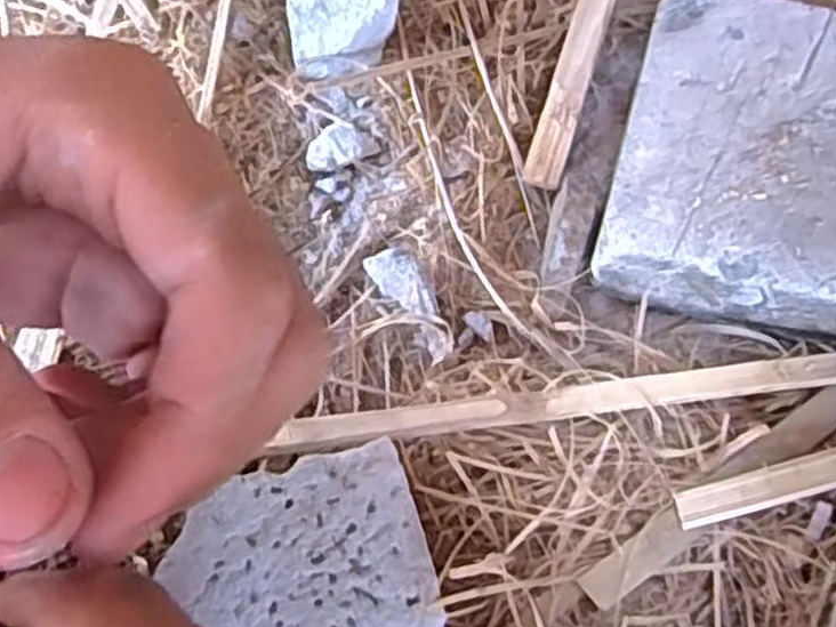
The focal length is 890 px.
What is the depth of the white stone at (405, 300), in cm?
57.8
